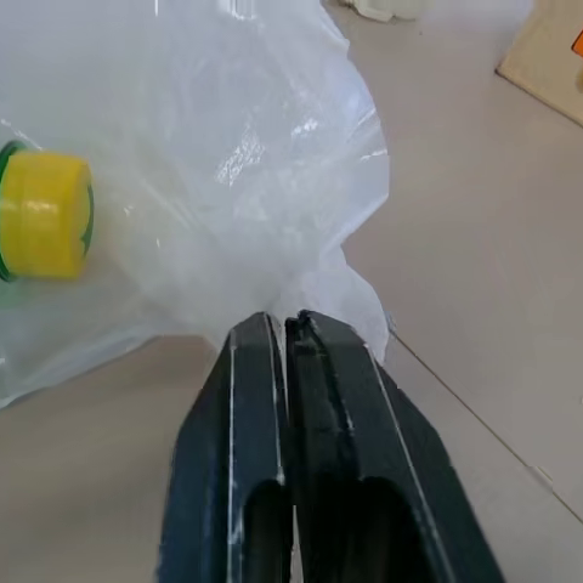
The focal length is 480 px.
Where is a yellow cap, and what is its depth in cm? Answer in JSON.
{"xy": [45, 193], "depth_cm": 10.2}
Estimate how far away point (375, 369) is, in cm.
7.1
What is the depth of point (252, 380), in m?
0.07
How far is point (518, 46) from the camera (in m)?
0.24
